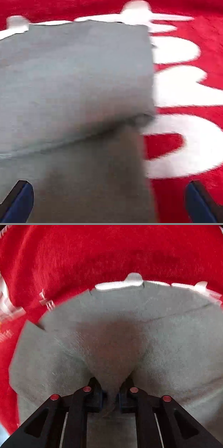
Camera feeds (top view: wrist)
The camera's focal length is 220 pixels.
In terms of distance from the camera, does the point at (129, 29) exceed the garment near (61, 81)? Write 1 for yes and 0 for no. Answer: 1
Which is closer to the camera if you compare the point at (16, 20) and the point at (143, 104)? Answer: The point at (143, 104).
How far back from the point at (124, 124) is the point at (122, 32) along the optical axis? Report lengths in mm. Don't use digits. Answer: Eighty-seven millimetres.
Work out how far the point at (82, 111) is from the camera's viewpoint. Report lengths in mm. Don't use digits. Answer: One hundred eighty-four millimetres.
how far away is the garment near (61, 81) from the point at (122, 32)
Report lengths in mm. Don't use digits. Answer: One hundred ten millimetres.
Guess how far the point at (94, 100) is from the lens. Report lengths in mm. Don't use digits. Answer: One hundred ninety-one millimetres.
